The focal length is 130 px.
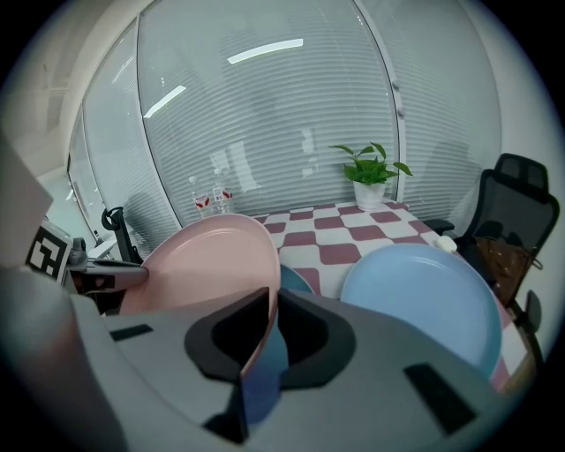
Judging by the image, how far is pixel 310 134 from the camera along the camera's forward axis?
40.8 centimetres

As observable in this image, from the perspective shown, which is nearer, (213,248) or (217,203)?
(213,248)

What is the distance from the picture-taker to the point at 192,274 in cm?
17.1

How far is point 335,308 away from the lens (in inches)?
2.65

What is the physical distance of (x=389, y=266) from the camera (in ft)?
0.59

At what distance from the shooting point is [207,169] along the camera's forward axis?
0.51 m

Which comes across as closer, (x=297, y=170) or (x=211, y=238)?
(x=211, y=238)

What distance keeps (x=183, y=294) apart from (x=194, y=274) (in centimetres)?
3.3

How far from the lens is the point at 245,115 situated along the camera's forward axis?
0.39 m

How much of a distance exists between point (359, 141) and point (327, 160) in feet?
0.47

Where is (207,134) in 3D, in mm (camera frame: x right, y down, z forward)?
(-277, -361, 436)

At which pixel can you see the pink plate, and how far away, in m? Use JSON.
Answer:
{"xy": [204, 261], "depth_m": 0.179}

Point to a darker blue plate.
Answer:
(293, 281)

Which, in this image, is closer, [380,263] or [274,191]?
[380,263]

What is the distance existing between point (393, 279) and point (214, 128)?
682 millimetres

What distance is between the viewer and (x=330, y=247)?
0.28 m

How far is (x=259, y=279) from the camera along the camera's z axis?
141mm

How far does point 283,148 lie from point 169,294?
1.683 ft

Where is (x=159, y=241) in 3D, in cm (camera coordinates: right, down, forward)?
(-88.6, 12.3, 80.4)
